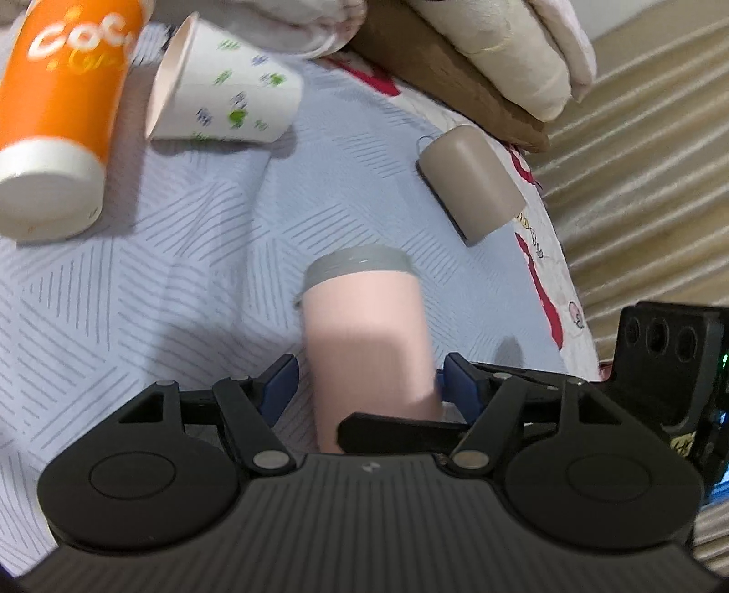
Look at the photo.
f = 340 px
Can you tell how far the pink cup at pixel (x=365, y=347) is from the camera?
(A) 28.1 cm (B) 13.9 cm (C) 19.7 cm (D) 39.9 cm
(B) 13.9 cm
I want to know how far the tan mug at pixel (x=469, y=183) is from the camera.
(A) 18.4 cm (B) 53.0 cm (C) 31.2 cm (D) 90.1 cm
(C) 31.2 cm
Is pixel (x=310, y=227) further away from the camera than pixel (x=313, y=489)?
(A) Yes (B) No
(A) Yes
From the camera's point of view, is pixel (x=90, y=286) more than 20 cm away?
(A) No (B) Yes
(A) No
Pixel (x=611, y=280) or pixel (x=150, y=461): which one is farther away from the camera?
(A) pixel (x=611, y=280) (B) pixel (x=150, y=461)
(A) pixel (x=611, y=280)
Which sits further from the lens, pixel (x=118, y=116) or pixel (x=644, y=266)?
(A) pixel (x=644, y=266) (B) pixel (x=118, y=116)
(A) pixel (x=644, y=266)
